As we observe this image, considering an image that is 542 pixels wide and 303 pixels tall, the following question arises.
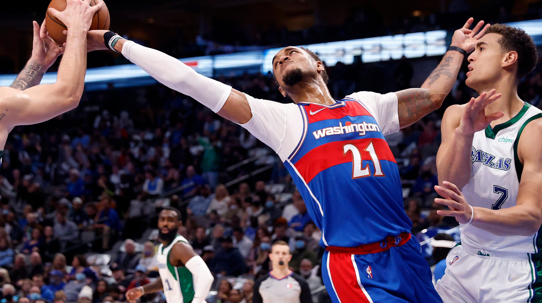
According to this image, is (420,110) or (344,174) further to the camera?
(420,110)

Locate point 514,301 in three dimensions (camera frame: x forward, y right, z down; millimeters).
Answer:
(3745, 1465, 901)

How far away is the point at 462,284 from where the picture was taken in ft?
12.9

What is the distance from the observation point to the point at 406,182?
13.6 m

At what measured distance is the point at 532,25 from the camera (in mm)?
16893

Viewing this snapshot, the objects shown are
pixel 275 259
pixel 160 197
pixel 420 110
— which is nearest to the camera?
pixel 420 110

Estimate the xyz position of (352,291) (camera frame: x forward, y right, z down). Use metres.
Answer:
(3.44, 0.46, 0.78)

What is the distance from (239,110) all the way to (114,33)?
979 millimetres

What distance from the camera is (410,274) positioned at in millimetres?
3479

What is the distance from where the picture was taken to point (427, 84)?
14.3 feet

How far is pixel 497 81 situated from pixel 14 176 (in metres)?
18.0

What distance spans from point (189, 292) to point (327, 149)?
4.19 meters

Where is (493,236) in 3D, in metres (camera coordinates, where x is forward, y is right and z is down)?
(3.88, 1.39, 0.53)

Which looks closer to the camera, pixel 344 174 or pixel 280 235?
pixel 344 174

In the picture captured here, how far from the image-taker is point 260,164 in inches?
671

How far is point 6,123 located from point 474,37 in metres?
3.23

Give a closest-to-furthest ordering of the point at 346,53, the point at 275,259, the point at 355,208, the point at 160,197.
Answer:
the point at 355,208 → the point at 275,259 → the point at 160,197 → the point at 346,53

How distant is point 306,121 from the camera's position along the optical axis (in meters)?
3.68

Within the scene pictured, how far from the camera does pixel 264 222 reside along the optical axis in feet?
43.5

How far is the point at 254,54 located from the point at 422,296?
18.8m

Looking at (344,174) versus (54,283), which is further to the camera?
(54,283)

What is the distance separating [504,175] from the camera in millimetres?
3864

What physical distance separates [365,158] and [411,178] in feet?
33.8
